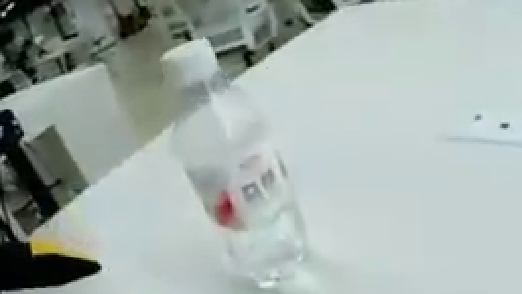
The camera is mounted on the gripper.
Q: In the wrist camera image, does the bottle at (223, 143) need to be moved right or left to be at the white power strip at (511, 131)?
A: Right.
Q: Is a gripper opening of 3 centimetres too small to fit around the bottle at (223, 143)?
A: Yes.
